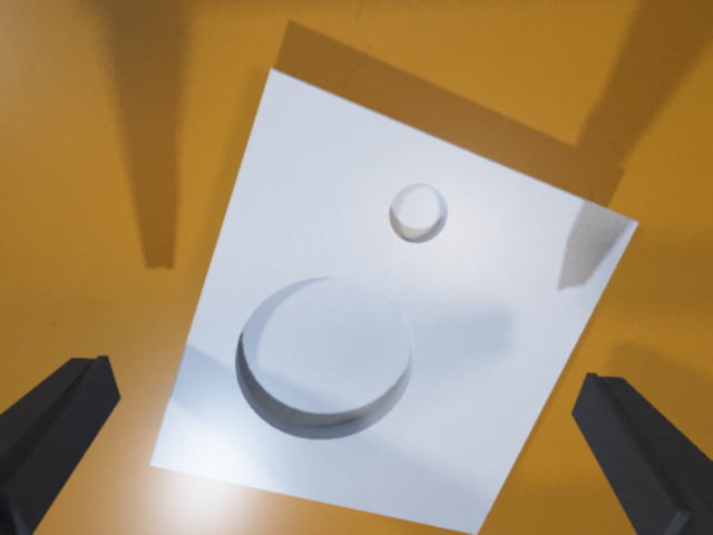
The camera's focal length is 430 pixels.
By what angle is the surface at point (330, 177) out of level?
0°
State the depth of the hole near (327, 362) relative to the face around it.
0.6 centimetres
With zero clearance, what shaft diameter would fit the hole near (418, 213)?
1.6 centimetres
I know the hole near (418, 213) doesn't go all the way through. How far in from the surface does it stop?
0.4 centimetres
